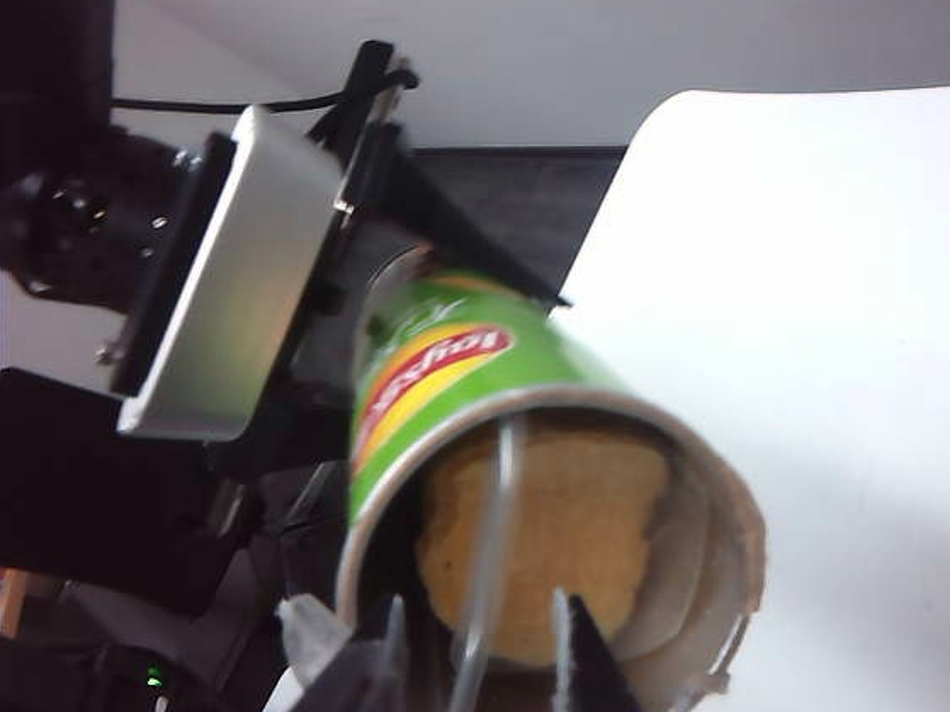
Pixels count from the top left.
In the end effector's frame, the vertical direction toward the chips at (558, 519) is down.
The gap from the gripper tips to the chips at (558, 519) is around 0.056m.
